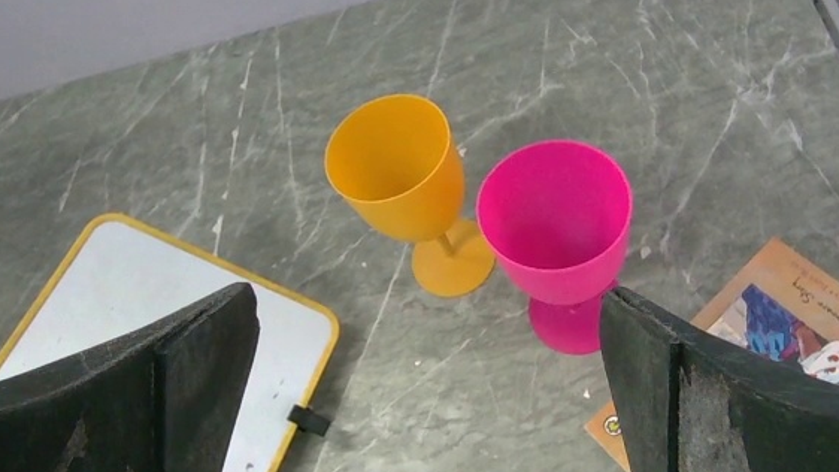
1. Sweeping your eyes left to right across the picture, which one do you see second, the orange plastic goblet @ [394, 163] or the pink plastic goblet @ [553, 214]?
the pink plastic goblet
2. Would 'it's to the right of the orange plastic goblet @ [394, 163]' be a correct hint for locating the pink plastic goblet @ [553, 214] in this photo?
yes
